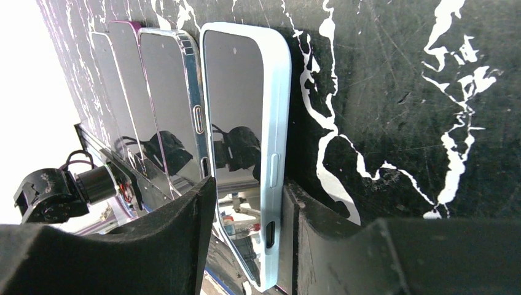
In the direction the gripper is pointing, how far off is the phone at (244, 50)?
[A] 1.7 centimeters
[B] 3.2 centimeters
B
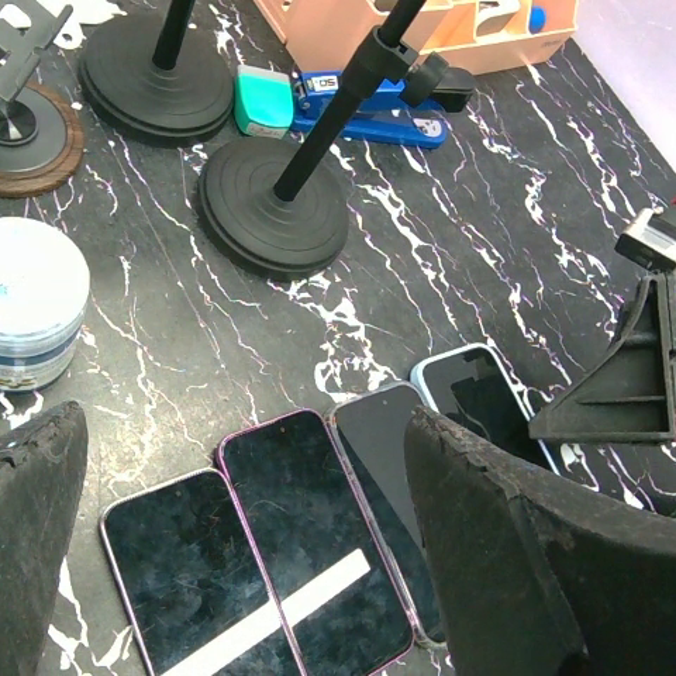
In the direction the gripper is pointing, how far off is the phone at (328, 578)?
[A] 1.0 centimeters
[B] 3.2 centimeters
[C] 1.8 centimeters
B
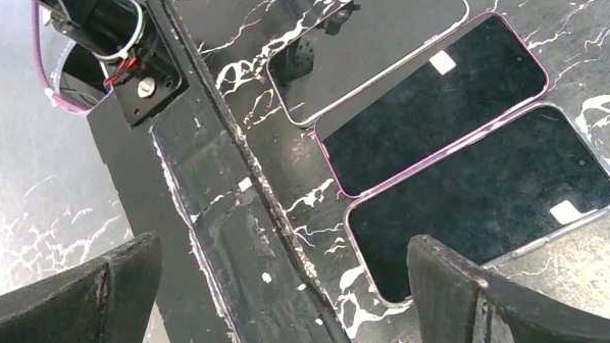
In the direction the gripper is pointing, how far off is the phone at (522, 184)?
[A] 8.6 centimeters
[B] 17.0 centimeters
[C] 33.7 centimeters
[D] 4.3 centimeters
A
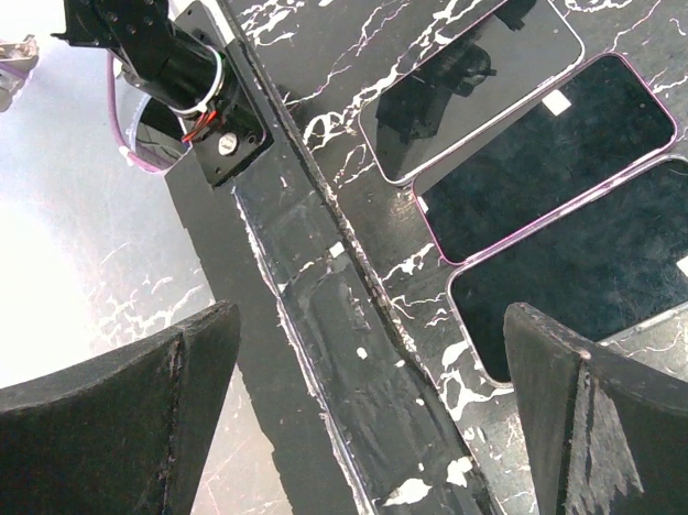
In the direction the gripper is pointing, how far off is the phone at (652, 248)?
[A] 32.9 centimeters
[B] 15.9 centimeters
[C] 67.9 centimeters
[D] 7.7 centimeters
D
